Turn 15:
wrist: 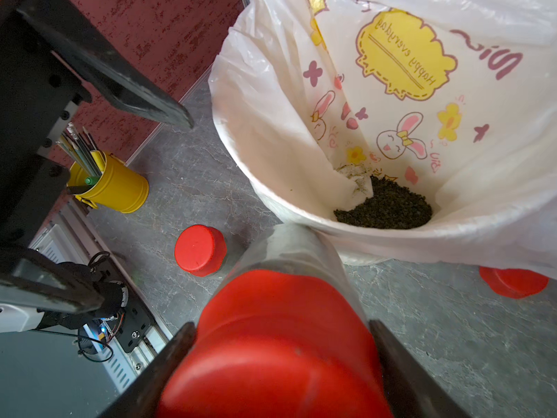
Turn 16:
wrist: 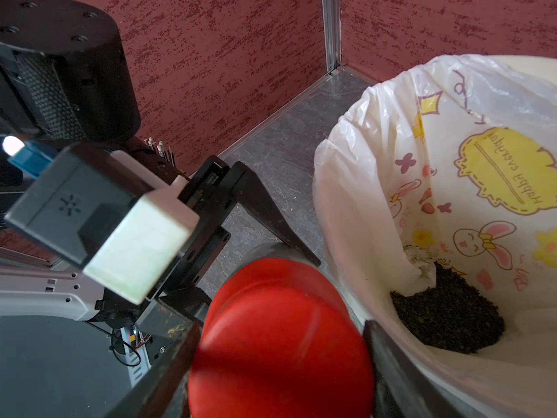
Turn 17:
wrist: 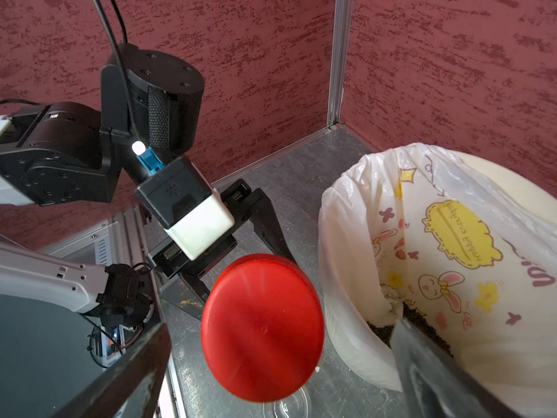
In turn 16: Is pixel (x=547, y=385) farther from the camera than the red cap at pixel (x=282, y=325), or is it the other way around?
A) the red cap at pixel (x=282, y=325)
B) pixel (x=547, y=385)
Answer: B
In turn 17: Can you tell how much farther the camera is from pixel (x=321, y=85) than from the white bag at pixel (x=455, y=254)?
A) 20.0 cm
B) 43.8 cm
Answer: B
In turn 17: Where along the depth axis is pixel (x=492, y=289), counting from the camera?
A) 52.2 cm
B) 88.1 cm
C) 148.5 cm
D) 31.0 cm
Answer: D
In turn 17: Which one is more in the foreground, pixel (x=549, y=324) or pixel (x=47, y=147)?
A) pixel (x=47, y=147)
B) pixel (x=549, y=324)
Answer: A
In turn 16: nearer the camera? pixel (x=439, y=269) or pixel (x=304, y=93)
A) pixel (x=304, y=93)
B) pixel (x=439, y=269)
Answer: B
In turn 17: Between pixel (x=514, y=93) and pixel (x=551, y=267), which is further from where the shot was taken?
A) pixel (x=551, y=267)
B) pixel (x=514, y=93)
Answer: B
